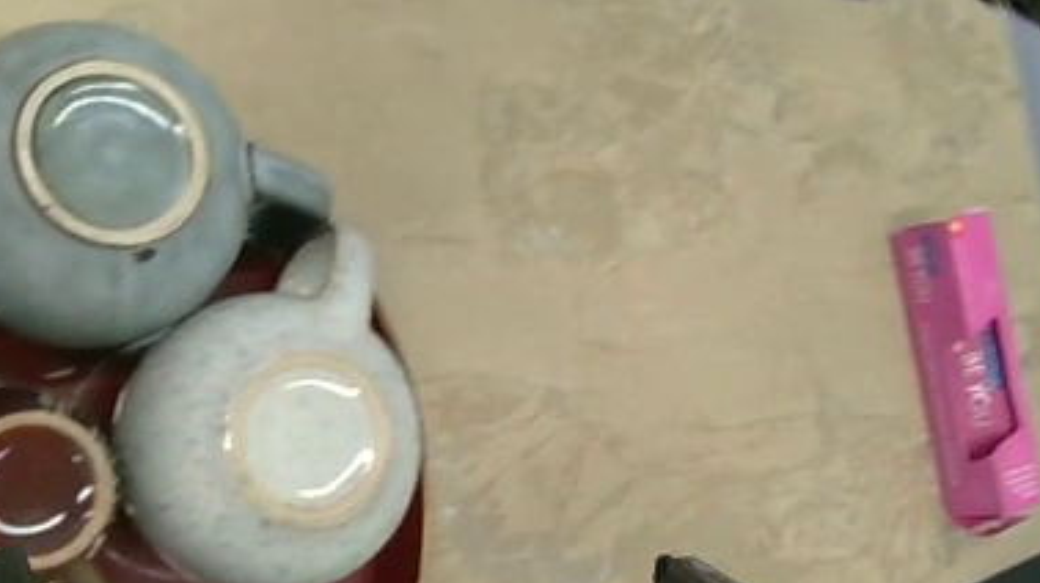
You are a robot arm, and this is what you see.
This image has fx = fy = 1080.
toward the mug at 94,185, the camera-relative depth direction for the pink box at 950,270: closer
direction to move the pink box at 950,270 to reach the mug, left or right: left
